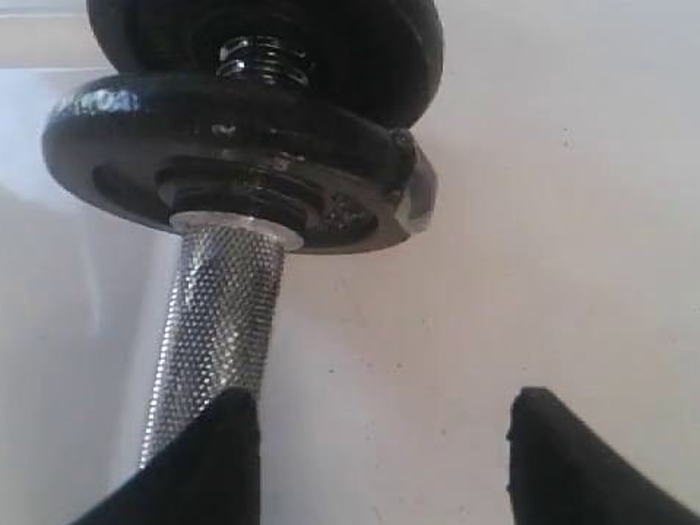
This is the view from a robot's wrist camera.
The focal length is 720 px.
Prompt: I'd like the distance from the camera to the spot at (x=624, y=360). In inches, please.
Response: about 7.6 in

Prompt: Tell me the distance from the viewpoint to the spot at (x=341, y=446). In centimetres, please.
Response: about 21.2 cm

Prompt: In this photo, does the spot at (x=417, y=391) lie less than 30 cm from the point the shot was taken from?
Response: yes

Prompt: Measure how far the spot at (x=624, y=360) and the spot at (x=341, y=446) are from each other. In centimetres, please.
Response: about 8.3 cm

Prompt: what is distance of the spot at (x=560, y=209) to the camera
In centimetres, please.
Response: about 20.9 cm

